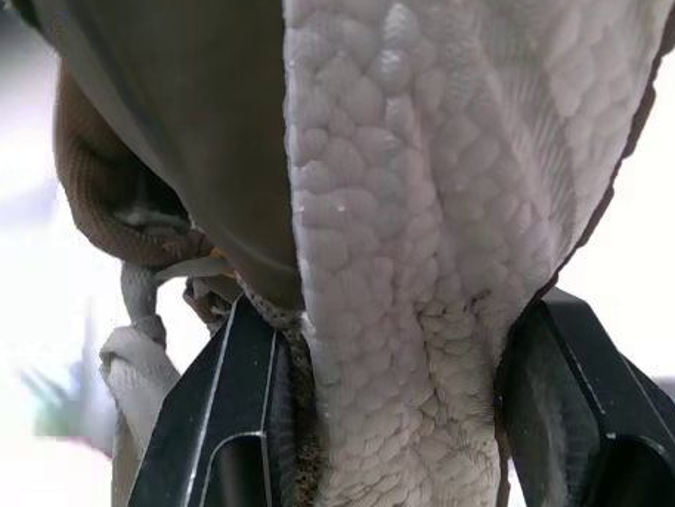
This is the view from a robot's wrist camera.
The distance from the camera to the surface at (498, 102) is 5.9 cm.
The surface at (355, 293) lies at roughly 6.6 cm from the camera.
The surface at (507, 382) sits 8.4 cm from the camera.
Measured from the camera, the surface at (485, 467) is 9.2 cm away.
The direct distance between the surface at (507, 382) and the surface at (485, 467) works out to 1.8 cm.
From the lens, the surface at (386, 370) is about 7.4 cm away.
